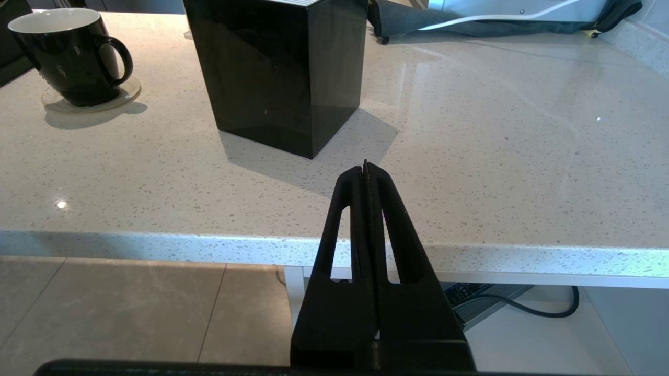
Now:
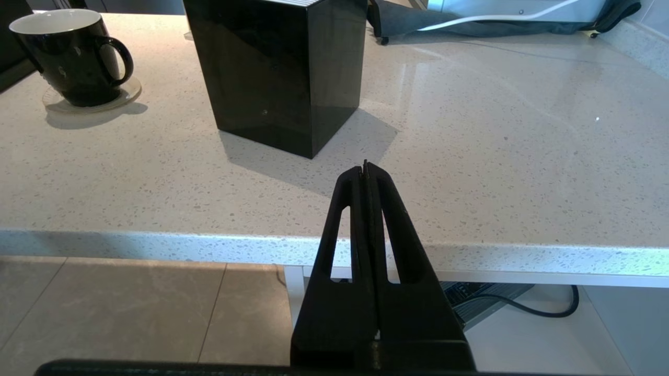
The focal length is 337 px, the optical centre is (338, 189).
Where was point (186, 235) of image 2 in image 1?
[185, 235]
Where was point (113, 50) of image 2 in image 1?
[112, 49]
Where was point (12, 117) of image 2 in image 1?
[11, 116]
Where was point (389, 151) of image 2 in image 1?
[390, 151]
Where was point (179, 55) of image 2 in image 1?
[178, 54]
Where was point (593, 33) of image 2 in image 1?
[594, 33]
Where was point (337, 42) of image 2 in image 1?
[338, 42]
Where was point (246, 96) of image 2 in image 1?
[246, 96]
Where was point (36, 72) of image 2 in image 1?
[35, 70]
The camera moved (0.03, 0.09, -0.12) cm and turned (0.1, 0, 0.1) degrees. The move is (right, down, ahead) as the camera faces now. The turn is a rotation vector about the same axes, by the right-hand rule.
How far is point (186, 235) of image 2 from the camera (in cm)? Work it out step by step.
In image 1: (185, 235)
Lens distortion: small
Corrected for the turn = (185, 235) rotated by (-0.1, 0, -0.1) degrees = (185, 236)
Shift in x = 185 - 186 = -1 px, too small to triangulate
Depth ≈ 27.3 cm
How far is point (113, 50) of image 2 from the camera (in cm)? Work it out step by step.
In image 1: (112, 49)
Lens distortion: small
Corrected for the turn = (112, 49) rotated by (-0.1, 0, -0.1) degrees = (112, 50)
Shift in x = 112 - 113 = -1 px, too small to triangulate
Depth ≈ 41.0 cm
